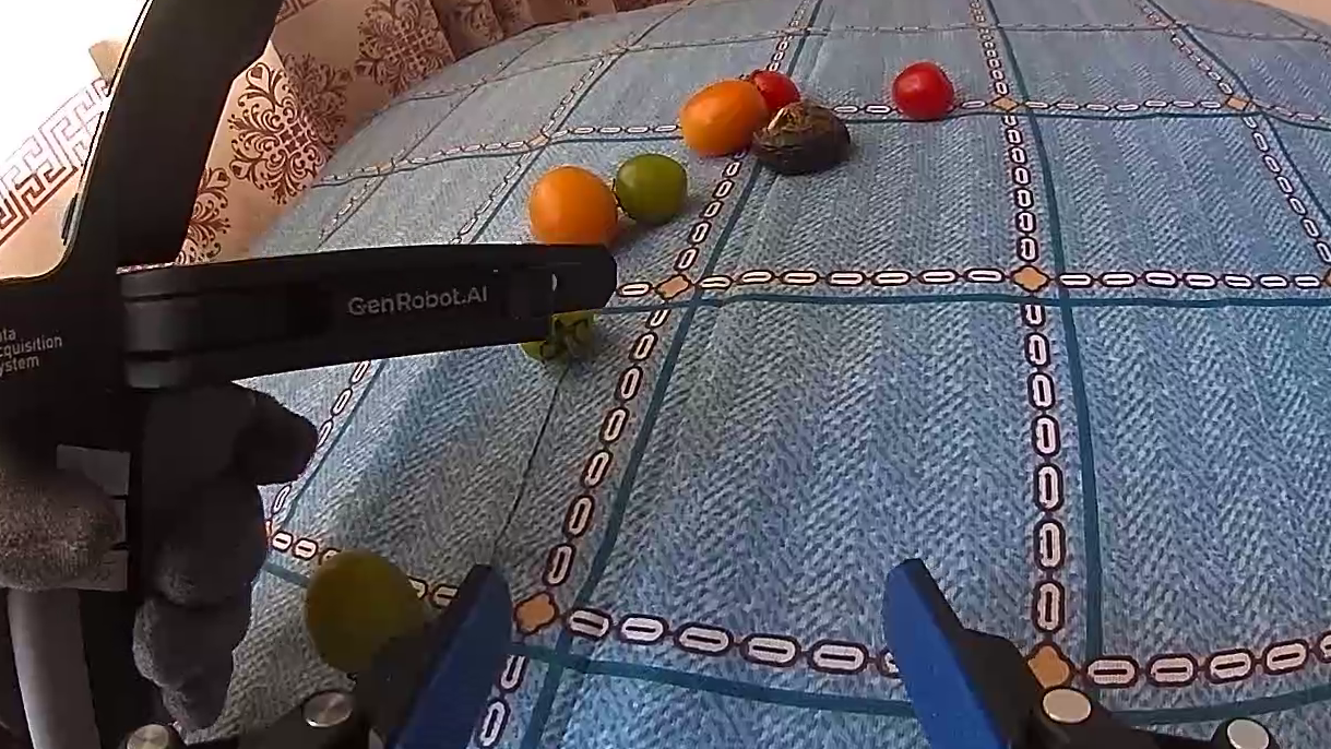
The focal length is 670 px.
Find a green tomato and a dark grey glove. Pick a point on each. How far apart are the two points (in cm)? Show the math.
Green tomato: at (651, 182), depth ≈ 26.3 cm
Dark grey glove: at (202, 498), depth ≈ 11.5 cm
Offset in the image plane ≈ 14.0 cm
Depth offset = 26.3 - 11.5 = 14.8 cm
Total distance = √(offset in the image plane² + depth offset²) = √(14.0² + 14.8²) = 20.4 cm
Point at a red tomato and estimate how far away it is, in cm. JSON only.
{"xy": [924, 94], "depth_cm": 27.2}
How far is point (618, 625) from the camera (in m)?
0.159
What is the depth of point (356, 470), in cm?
21.7
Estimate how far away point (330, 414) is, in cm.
24.4
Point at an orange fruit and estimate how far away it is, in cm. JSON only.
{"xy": [572, 207], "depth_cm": 25.4}
